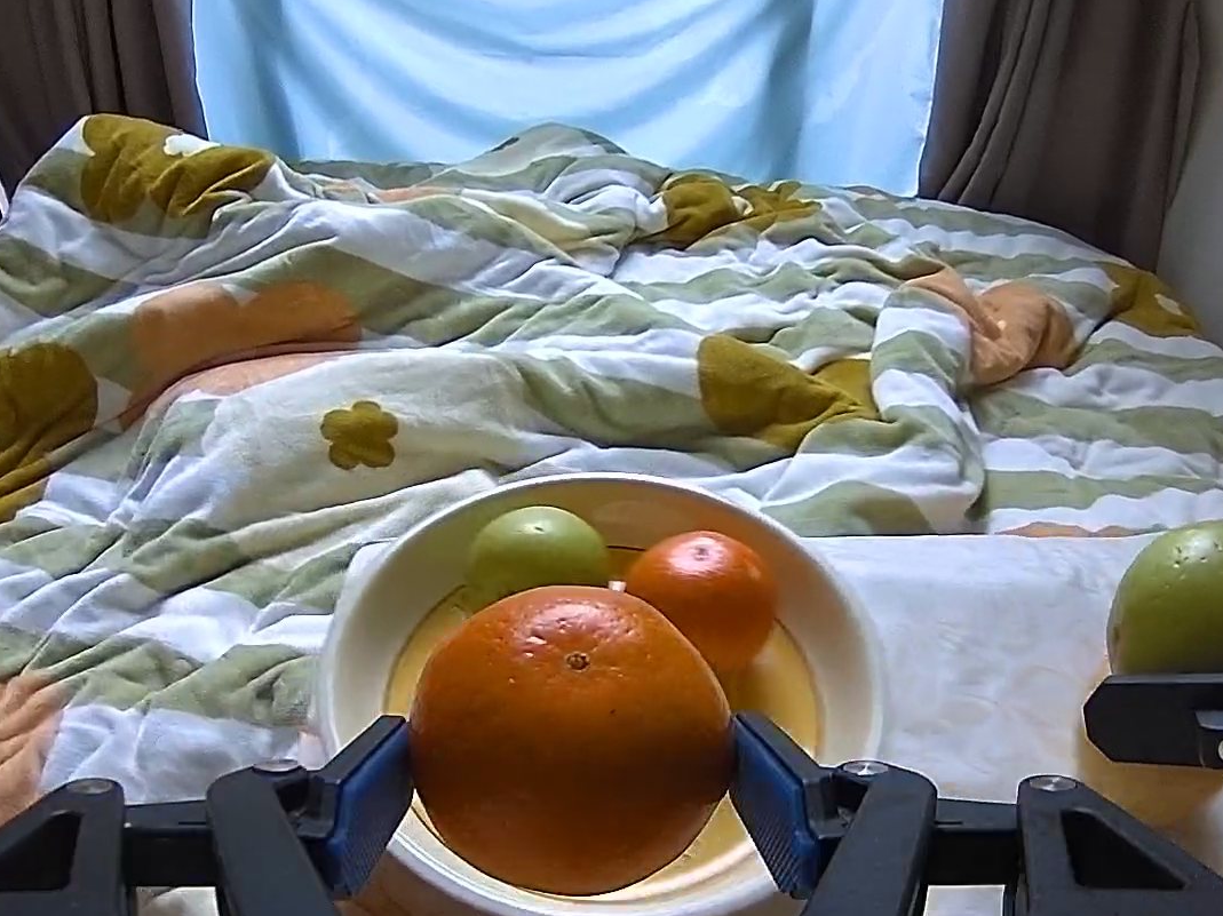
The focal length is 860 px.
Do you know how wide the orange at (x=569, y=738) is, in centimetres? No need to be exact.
5 centimeters
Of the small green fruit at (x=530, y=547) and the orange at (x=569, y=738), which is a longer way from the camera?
The small green fruit
